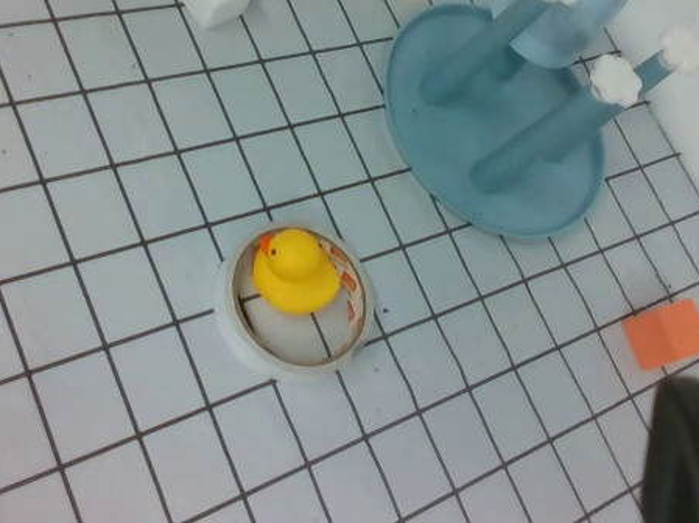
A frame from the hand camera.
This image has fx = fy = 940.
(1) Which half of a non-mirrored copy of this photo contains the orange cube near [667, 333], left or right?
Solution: Right
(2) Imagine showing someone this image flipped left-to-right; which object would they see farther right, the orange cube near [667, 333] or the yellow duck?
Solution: The yellow duck
